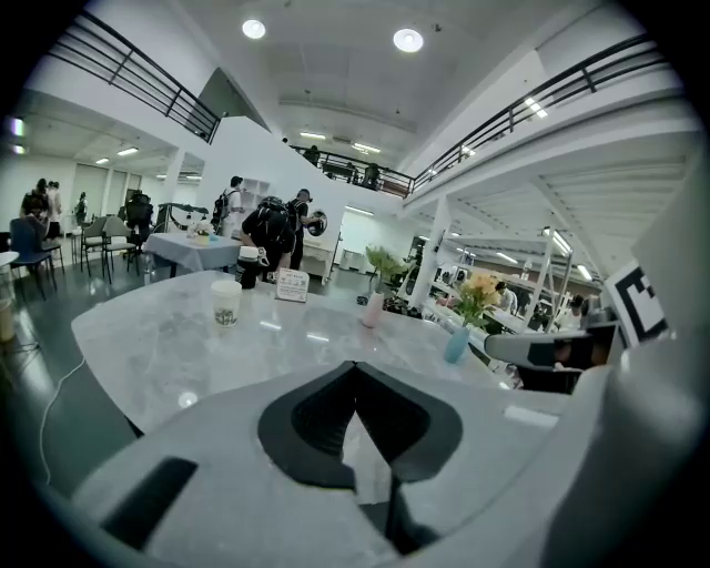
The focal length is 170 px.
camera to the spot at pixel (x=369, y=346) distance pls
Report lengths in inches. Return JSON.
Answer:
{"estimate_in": 18.3}
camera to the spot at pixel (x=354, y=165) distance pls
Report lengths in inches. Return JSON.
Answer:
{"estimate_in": 189.8}
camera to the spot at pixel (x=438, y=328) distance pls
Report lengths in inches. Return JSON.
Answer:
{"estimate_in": 28.8}
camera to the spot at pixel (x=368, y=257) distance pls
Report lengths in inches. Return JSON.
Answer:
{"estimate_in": 23.0}
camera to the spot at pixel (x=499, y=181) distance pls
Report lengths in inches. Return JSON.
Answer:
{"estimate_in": 67.4}
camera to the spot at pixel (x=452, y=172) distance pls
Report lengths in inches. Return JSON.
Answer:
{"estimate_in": 98.4}
